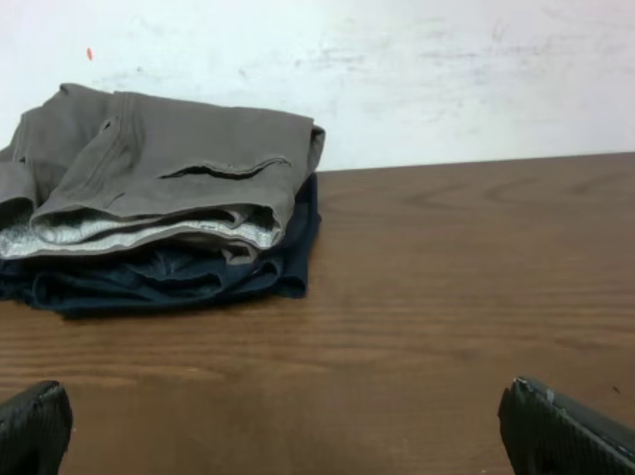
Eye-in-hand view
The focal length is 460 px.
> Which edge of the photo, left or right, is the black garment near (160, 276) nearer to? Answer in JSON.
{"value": "left"}
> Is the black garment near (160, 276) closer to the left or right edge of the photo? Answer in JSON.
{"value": "left"}
